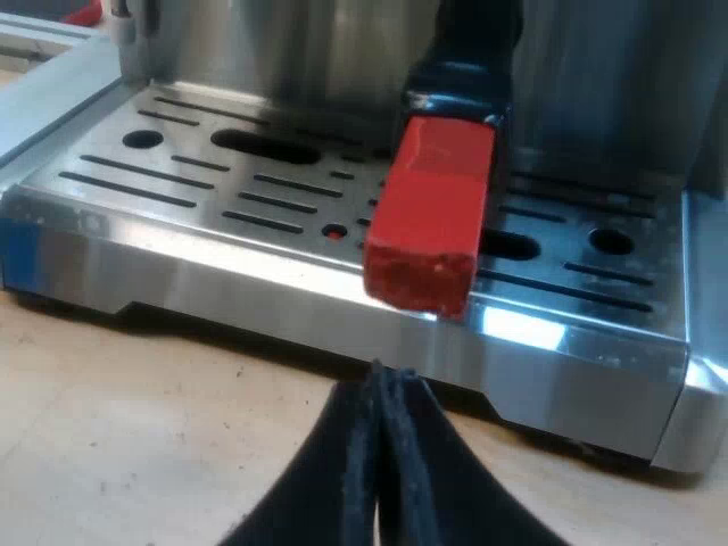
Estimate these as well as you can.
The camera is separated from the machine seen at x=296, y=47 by 34.8 centimetres.
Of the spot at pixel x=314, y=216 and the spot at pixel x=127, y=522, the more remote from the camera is the spot at pixel x=314, y=216.
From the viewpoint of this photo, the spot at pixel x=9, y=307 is 32.8 centimetres away.
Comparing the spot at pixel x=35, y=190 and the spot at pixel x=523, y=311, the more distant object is the spot at pixel x=35, y=190.
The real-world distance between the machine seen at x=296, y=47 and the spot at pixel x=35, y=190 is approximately 14.0 centimetres.
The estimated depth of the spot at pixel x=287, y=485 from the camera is 8.1 centimetres.
